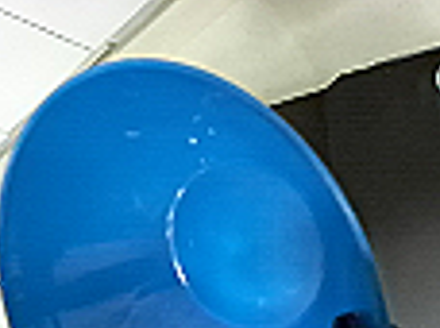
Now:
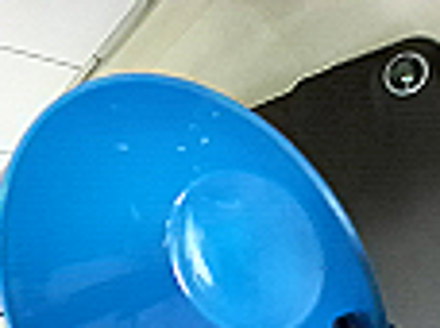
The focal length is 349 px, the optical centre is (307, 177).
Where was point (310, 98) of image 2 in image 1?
[349, 95]
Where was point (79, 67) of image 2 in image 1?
[91, 49]
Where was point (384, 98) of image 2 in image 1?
[434, 99]
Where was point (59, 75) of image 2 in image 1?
[69, 57]
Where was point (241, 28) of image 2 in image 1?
[266, 26]
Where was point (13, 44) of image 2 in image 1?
[26, 18]
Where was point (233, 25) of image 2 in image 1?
[258, 22]
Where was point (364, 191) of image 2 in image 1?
[406, 197]
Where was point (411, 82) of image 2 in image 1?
out of view
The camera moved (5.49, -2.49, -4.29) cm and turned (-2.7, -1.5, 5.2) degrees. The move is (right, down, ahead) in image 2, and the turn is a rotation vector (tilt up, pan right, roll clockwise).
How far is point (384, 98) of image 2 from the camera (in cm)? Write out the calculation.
Match in image 1: (434, 99)
Lens distortion: small
Corrected for the turn = (434, 99) rotated by (2.7, 1.5, -5.2) degrees = (438, 69)
Shift in x = 438 − 384 = 54 px
Pixels from centre = 438 − 307 = 131 px
Depth = (focal length × move right − pixels from centre × move ahead) ÷ shift = (349 × 5.49 − 131 × (-4.29)) ÷ 54 = (1916.01 − (-561.99)) ÷ 54 = 2478 ÷ 54 = 45.9 cm
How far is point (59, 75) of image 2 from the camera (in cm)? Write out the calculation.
Match in image 1: (69, 57)
Lens distortion: small
Corrected for the turn = (69, 57) rotated by (2.7, 1.5, -5.2) degrees = (68, 62)
Shift in y = 62 − 75 = -13 px
Pixels from centre = 62 − 177 = -115 px
Depth = (focal length × move down − pixels from centre × move ahead) ÷ shift = (349 × (-2.49) − (-115) × (-4.29)) ÷ (-13) = (-869.01 − 493.35) ÷ (-13) = -1362.36 ÷ (-13) = 104.8 cm
